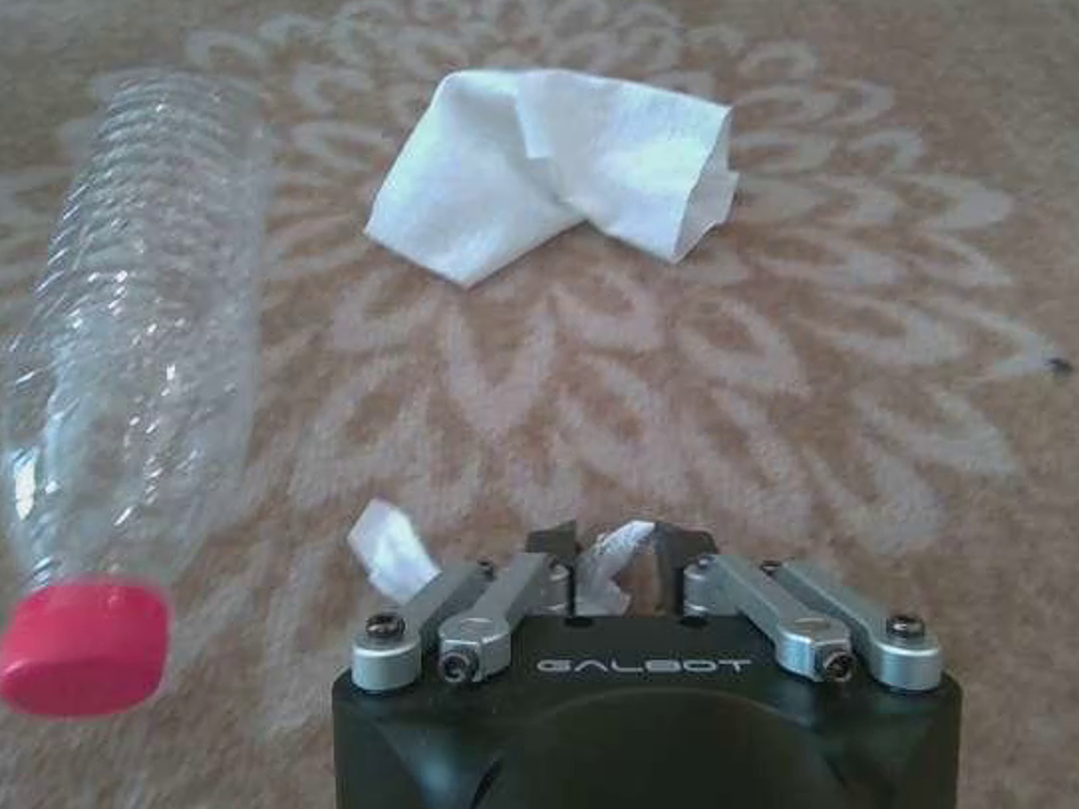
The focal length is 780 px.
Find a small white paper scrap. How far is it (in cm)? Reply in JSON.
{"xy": [616, 559], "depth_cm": 20.9}
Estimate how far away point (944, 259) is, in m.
0.32
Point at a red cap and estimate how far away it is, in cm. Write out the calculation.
Pixel: (82, 648)
Opposite edges: (81, 579), (81, 716)
Apparent size = 716 - 579 = 137 px
Physical size ≈ 2.8 cm
Distance from the camera = focal length × physical size / apparent size = 780 × 2.8 / 137 = 15.9 cm
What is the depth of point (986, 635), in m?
0.21
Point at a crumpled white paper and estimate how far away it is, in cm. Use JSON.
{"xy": [549, 167], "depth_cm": 30.3}
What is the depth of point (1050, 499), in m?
0.24
